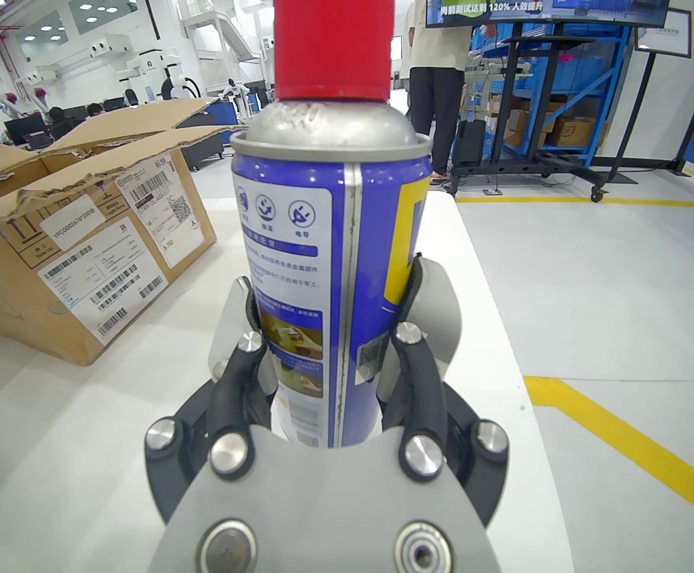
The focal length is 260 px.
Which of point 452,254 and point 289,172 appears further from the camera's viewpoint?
point 452,254

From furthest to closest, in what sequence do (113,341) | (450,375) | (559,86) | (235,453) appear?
1. (559,86)
2. (113,341)
3. (450,375)
4. (235,453)

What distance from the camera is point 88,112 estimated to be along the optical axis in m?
3.389

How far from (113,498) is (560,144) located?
3.141 metres

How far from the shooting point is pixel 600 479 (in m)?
0.562

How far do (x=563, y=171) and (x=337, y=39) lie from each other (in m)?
2.519

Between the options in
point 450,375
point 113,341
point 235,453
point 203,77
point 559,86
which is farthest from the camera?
point 203,77

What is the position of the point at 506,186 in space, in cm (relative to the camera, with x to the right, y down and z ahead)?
(133.1, -72.0, 197.0)

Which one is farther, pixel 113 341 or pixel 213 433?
pixel 113 341

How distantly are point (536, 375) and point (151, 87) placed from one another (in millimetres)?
5901

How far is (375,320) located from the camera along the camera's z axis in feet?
0.294

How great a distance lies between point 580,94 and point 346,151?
2958 millimetres

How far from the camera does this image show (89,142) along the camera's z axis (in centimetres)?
35.2

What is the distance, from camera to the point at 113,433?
187 mm

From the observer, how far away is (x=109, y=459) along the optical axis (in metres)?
0.173

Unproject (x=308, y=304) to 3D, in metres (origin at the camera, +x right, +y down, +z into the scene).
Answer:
(-0.010, 0.009, 0.082)

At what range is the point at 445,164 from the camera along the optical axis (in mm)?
2027

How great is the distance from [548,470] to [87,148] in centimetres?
62.9

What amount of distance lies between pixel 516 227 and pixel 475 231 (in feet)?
0.824

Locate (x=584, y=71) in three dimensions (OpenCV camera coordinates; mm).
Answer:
(1872, -1562, 1701)

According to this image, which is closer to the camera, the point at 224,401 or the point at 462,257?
the point at 224,401

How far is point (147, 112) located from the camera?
14.87 inches

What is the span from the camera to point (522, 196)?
180.6cm
